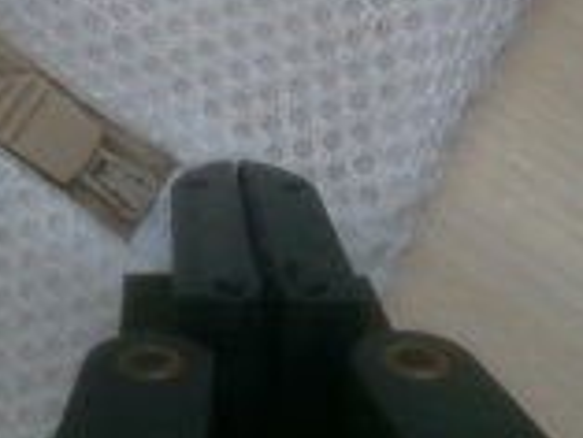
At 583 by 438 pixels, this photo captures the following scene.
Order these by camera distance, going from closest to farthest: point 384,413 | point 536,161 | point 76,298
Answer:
1. point 384,413
2. point 76,298
3. point 536,161

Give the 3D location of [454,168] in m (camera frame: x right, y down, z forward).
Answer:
(0.023, -0.007, 0.121)

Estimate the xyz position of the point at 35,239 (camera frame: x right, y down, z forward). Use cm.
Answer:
(-3.6, 0.3, 11.0)

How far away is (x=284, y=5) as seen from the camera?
4.58 inches

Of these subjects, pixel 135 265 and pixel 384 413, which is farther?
pixel 135 265

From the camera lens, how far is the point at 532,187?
0.12 meters

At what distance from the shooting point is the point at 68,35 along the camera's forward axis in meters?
0.12

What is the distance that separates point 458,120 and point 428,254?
1.9cm

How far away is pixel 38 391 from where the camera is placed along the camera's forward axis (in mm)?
97

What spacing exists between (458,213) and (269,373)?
0.06 meters

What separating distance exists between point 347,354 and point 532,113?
0.218 feet

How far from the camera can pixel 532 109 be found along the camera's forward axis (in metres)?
0.12

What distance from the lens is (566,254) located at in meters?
0.12

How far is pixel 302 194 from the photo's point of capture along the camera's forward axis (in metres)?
0.09

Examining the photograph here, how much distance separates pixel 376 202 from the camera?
107mm

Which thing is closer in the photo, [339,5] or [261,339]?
[261,339]

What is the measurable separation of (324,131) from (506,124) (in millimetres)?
29

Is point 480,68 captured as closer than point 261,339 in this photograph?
No

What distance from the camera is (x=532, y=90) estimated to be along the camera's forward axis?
12.2cm

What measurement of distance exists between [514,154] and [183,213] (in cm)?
5.7

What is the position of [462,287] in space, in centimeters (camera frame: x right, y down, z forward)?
(2.3, 0.9, 11.9)

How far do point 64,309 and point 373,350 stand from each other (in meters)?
0.05

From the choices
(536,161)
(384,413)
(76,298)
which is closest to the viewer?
(384,413)
